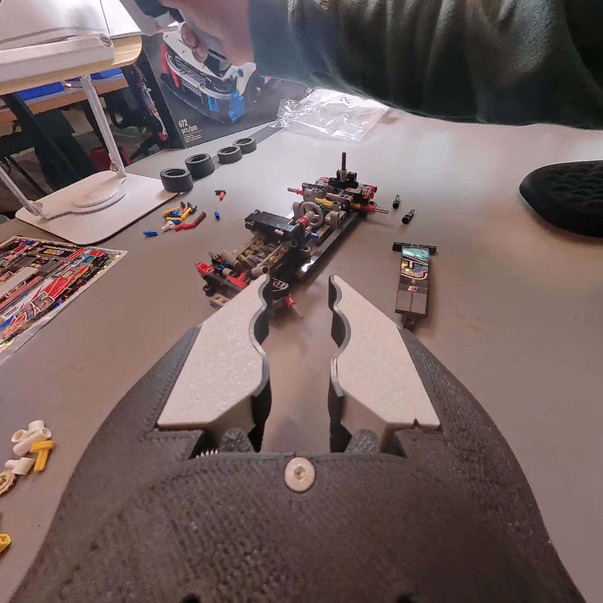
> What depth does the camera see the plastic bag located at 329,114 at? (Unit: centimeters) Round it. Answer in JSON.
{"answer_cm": 51}
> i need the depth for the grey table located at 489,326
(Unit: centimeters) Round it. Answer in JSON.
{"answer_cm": 19}
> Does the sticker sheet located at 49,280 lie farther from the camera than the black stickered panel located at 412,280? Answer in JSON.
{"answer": true}
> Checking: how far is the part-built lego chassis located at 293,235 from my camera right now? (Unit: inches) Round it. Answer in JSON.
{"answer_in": 8}
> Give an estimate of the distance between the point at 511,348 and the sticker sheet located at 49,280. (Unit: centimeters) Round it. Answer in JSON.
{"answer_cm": 44}
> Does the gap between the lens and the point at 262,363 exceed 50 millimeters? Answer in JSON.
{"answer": true}
